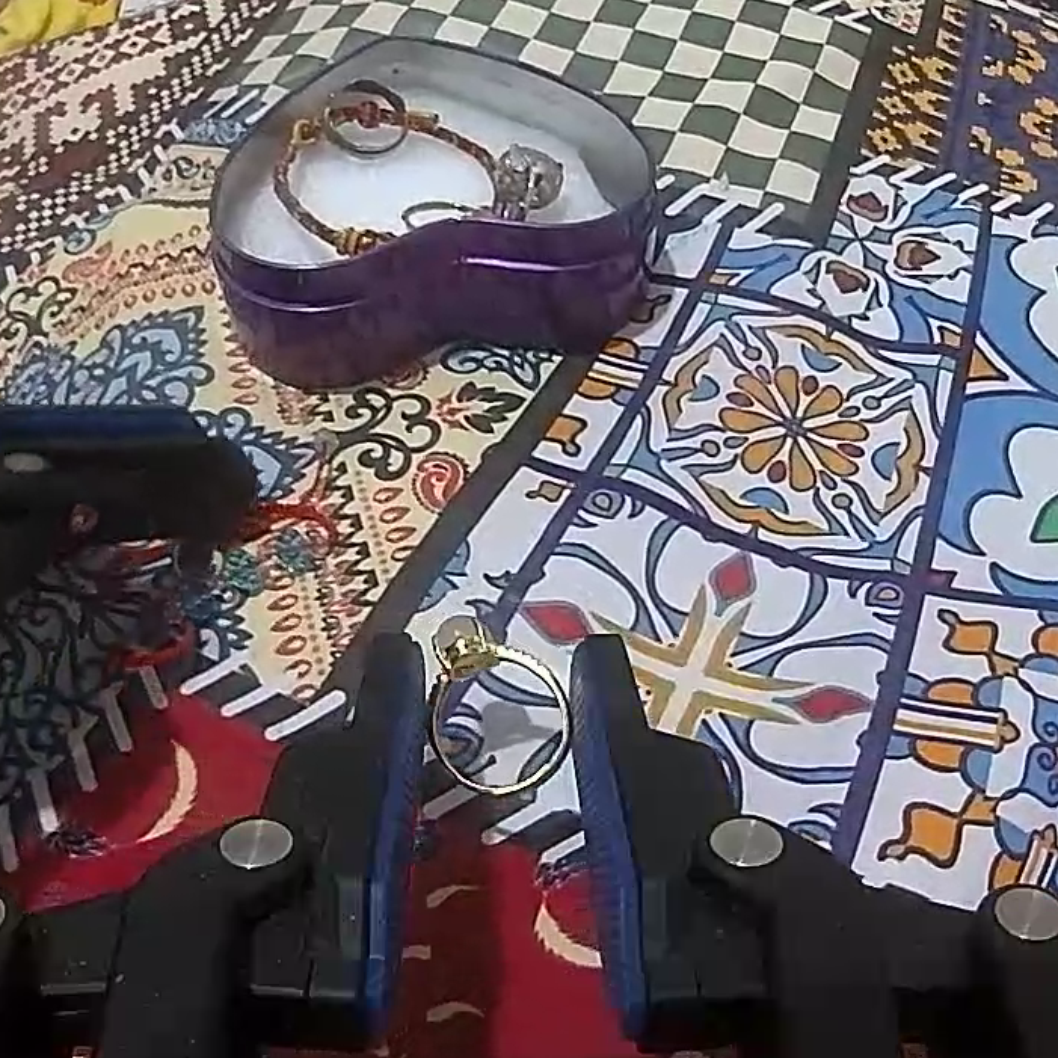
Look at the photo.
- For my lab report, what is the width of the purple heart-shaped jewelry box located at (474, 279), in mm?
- 98 mm
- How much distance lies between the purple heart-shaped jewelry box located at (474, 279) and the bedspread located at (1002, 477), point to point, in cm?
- 12.1 cm
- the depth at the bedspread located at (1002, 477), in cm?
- 17.4 cm
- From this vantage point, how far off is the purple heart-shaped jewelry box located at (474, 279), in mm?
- 196 mm
